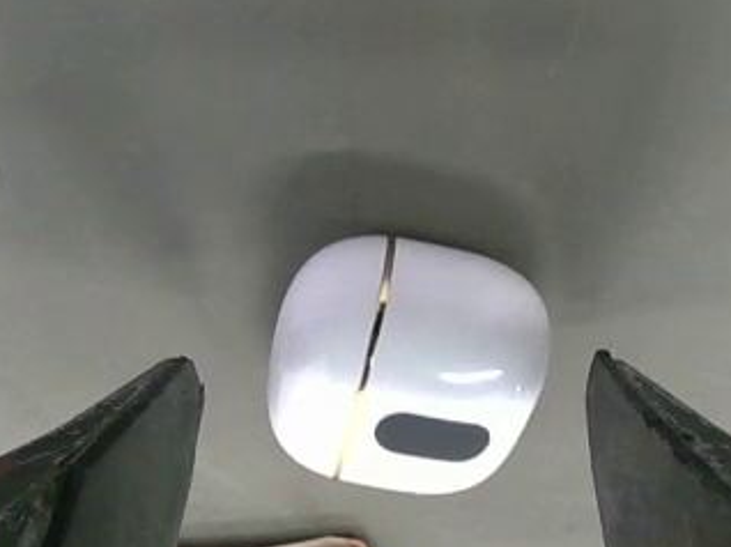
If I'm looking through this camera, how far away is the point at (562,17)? 11.8 centimetres
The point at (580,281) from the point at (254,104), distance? 6.2 centimetres
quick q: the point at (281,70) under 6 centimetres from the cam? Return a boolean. false
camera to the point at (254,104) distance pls 13.5 centimetres
